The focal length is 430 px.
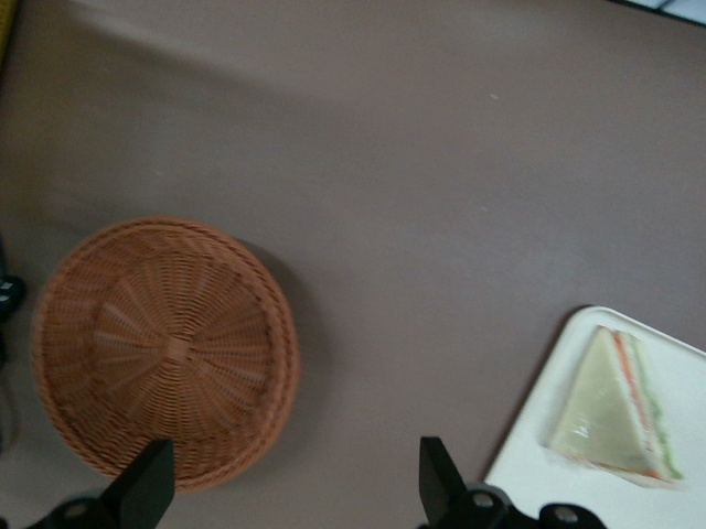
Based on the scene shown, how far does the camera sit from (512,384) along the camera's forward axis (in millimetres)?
467

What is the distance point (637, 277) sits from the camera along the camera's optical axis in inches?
17.78

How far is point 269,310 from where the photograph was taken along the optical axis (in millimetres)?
453

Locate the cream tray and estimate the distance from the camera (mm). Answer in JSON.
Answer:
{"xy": [531, 481], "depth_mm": 466}

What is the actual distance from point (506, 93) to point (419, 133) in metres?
0.102

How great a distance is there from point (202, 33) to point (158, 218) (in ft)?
0.739

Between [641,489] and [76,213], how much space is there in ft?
2.328

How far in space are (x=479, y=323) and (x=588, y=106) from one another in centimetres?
25.9

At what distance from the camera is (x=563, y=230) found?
45.7 centimetres

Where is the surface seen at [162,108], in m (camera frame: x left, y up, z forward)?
(0.225, 0.188, 0.495)

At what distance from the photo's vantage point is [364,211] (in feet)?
1.564

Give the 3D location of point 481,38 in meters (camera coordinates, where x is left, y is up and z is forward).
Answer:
(-0.136, 0.251, 0.461)

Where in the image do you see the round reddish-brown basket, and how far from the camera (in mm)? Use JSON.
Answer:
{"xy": [166, 346], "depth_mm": 487}

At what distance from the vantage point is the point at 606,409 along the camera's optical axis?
0.455 m

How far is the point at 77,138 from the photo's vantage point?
50.5 centimetres

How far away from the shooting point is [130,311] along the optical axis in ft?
1.608

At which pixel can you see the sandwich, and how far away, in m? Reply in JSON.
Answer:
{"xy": [618, 409], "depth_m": 0.454}
